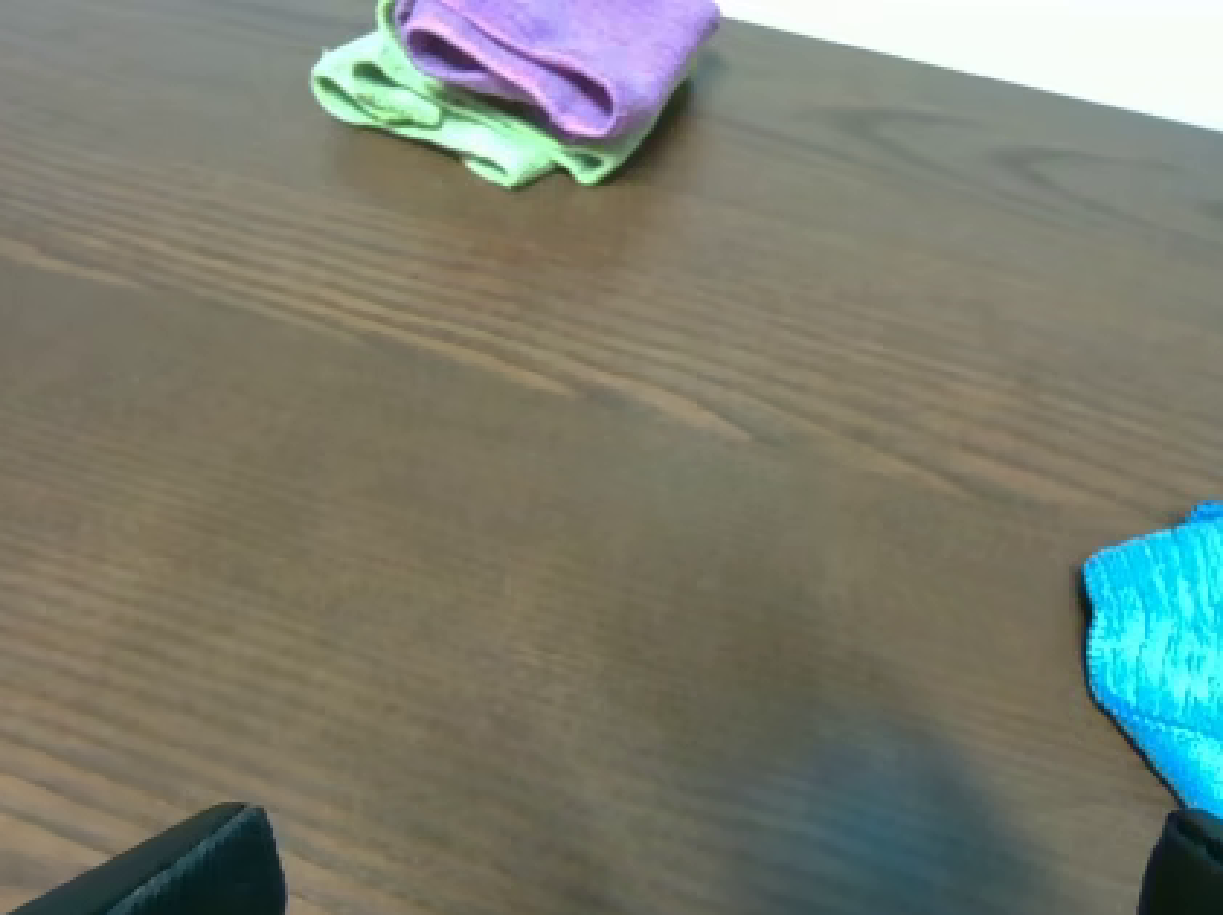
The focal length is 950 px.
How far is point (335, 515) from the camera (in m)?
0.272
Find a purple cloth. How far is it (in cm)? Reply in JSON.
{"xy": [585, 59], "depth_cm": 37.1}
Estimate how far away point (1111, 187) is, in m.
0.473
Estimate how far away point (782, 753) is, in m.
0.241
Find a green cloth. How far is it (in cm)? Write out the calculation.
Pixel: (370, 88)
Edge pixels: (339, 48), (606, 177)
Size in pixels = sqrt((606 - 339)**2 + (177 - 48)**2) = 297 px
True size ~ 12.6 cm
Distance = focal length * true size / size in pixels = 950 * 12.6 / 297 = 40.3 cm
